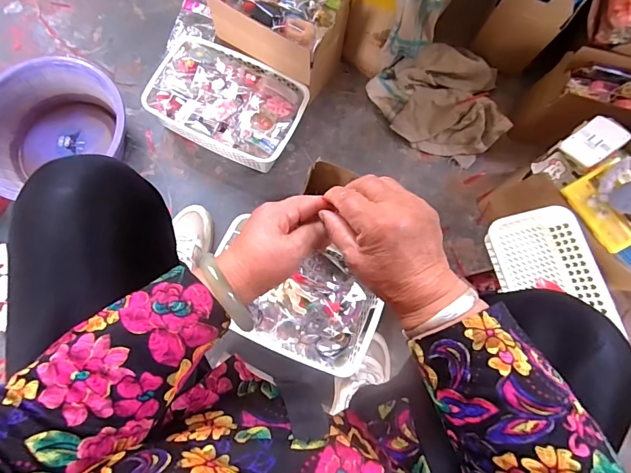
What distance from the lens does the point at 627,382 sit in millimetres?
368

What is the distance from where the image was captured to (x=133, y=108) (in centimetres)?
81.4

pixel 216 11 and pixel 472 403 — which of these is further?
pixel 216 11

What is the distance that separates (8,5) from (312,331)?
1015 millimetres

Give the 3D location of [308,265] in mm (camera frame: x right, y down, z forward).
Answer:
(-14, 49, 712)

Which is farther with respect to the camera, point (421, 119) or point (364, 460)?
point (421, 119)

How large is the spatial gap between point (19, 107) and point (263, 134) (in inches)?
20.21

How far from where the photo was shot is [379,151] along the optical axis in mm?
872

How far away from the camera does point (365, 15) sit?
2.401 ft

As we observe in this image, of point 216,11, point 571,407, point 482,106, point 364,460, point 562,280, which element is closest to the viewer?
point 364,460

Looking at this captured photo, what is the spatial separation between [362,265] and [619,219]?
500 mm

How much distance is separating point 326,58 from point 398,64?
0.178 meters

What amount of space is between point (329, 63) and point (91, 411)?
73.5cm

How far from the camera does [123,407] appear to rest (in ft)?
0.911

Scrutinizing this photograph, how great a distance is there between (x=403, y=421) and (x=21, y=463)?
30.3 cm

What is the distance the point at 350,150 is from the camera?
867 millimetres

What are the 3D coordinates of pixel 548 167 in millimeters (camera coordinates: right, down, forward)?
(375, -116, 668)

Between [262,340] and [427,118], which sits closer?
[262,340]

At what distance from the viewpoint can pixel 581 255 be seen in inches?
24.12

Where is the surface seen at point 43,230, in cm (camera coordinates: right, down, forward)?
(-22.8, -0.5, 31.3)

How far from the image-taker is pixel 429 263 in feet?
1.048

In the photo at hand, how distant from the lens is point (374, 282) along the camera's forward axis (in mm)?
318

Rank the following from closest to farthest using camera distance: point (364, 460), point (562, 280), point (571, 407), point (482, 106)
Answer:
point (364, 460), point (571, 407), point (562, 280), point (482, 106)
